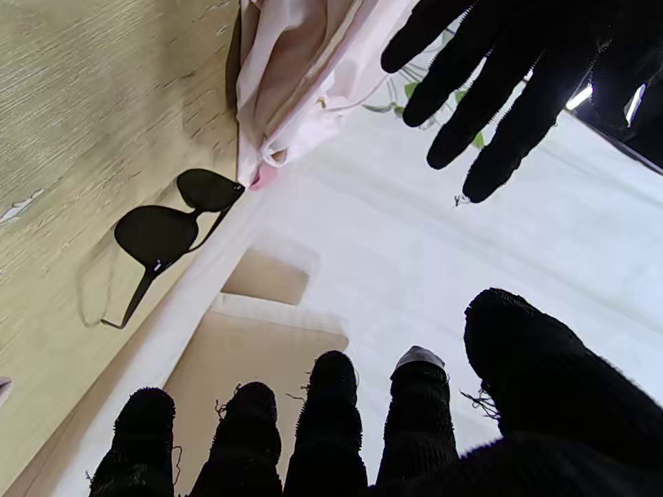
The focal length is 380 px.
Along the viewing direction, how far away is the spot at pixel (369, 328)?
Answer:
I'd estimate 24.1 inches.
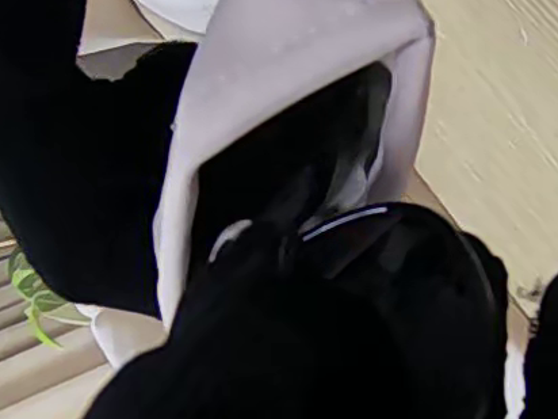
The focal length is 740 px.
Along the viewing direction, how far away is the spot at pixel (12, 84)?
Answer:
I'd estimate 6.0 inches.
